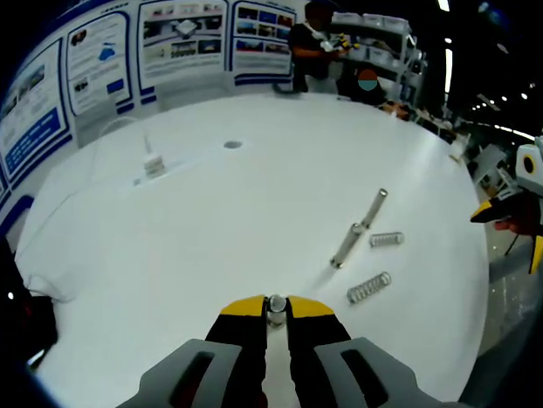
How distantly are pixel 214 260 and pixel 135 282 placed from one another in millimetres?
95

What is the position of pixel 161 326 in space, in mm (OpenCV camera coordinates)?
(-99, 109, 118)

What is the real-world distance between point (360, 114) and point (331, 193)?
2.436 feet

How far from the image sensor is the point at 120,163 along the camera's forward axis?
0.322 meters

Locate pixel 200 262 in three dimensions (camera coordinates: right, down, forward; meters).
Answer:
(-0.073, 0.060, 0.174)

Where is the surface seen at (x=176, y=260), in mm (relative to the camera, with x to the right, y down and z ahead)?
(-101, 60, 172)

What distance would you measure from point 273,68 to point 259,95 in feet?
5.167

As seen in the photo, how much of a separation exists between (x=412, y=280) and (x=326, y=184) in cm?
19.3

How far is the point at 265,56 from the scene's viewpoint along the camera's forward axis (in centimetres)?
175.5

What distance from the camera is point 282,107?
0.679 meters

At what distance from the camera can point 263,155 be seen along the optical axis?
347mm

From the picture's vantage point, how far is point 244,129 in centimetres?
45.1

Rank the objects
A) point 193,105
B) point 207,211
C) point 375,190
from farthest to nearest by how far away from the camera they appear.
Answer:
1. point 193,105
2. point 375,190
3. point 207,211

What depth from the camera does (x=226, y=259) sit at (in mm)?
180

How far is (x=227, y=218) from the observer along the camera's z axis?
0.221 m

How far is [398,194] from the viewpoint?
0.287 metres

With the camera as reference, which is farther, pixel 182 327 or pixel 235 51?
pixel 235 51

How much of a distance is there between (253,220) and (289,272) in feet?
0.255

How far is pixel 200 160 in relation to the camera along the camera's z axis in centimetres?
32.4

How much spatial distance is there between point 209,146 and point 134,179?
17.4 cm

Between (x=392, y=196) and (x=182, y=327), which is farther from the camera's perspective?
(x=392, y=196)

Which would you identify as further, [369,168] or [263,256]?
[369,168]

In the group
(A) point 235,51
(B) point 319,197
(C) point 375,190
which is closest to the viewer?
(B) point 319,197
